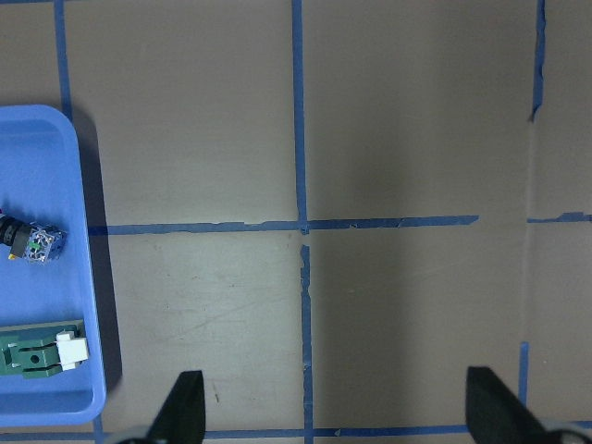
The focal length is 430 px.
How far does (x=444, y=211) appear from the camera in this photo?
0.453 metres

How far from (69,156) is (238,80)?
0.599ft

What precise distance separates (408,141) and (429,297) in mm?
169

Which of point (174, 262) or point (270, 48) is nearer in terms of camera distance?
point (270, 48)

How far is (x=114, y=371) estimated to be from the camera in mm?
482

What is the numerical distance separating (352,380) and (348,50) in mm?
355

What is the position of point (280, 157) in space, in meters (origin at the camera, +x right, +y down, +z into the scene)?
(-0.020, -0.066, 0.447)

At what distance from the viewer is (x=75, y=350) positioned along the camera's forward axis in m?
0.437

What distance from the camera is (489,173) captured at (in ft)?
1.468

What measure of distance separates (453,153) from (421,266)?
4.91 inches

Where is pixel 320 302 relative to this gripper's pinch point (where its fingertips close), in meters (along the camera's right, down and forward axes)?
(0.011, 0.030, 0.308)

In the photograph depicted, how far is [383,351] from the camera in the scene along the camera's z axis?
0.475 meters

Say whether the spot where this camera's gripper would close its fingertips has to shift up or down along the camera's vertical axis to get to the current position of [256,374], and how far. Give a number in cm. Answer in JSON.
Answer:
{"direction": "down", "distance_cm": 11.3}

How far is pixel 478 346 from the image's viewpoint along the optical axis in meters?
0.474

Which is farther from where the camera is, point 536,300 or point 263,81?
point 536,300

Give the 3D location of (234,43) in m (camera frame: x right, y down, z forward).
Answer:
(-0.066, -0.179, 0.432)

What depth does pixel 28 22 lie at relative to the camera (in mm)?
430

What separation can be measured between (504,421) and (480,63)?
40.1cm

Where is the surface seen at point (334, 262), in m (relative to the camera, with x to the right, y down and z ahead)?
(0.037, 0.044, 0.462)

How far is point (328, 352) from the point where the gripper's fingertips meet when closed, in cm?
32.9

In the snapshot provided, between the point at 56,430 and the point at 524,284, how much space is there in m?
0.553

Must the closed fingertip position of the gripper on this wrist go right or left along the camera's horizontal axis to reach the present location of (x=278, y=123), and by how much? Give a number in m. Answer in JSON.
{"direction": "left", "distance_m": 0.034}

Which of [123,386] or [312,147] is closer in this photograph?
[312,147]

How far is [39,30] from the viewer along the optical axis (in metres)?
0.431

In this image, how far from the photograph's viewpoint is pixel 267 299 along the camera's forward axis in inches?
18.45
